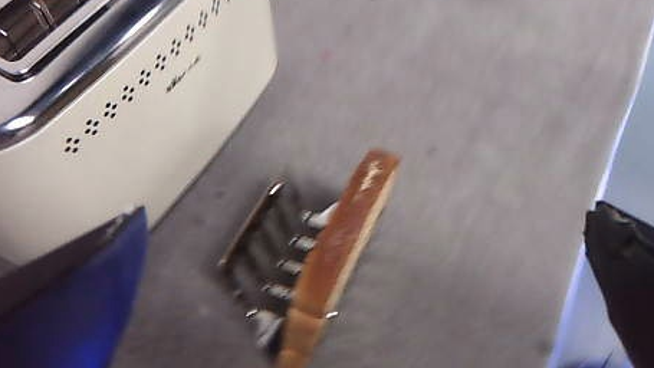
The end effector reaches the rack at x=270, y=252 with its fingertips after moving 7.1 cm to the left, 19.6 cm down and 28.1 cm forward.
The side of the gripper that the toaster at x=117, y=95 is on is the left.
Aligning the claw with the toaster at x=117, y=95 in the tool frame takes 13.8 cm to the left and 5.4 cm down.
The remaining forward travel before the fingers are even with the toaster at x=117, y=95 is 22.0 cm.
